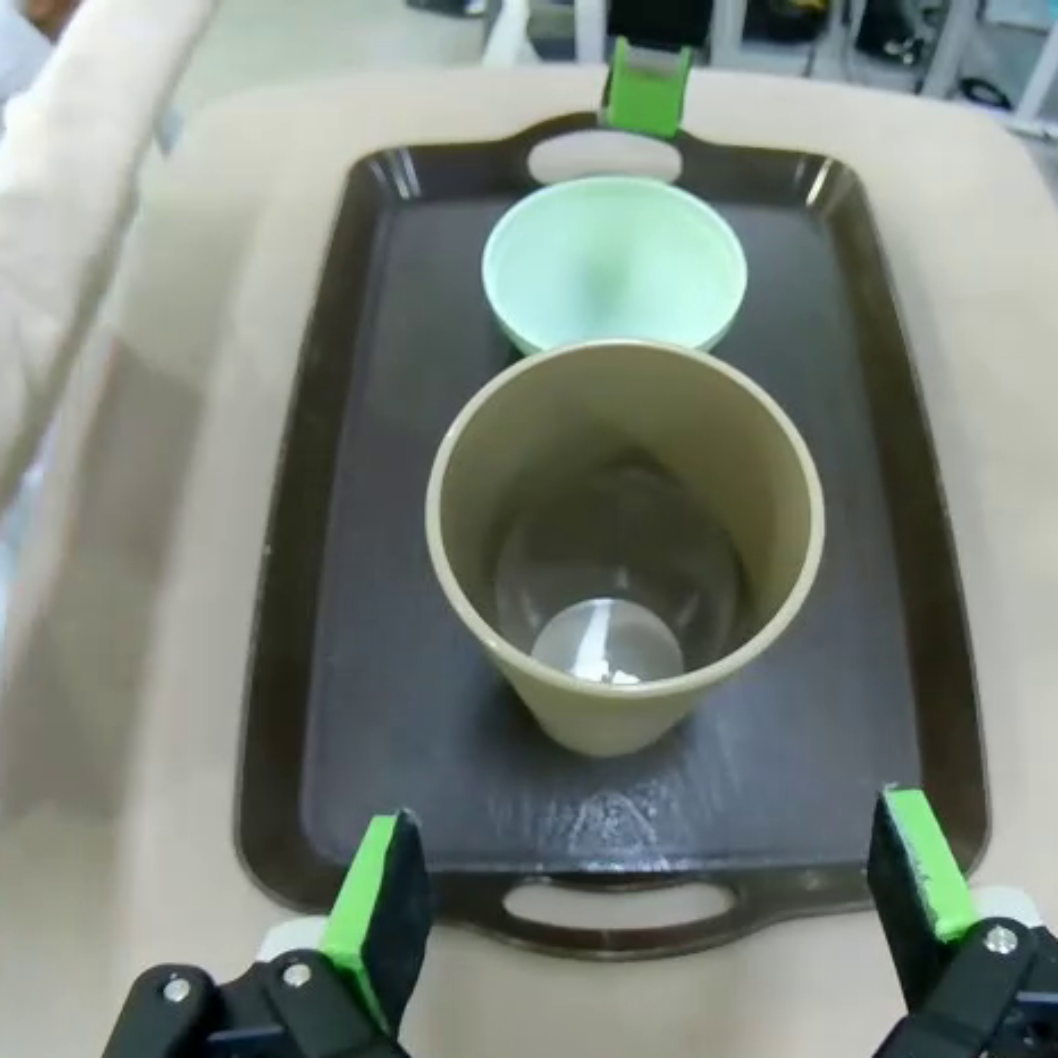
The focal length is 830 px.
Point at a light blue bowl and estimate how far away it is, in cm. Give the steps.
Pixel: (595, 259)
Edge pixels: (482, 267), (743, 260)
Size in the image = √((743 − 482)² + (267 − 260)²) = 261 px
True size ≈ 11.7 cm
Depth = focal length × true size / size in the image = 830 × 11.7 / 261 = 37.2 cm
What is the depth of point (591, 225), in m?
0.373
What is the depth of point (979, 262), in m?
0.441
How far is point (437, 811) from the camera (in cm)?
31.1
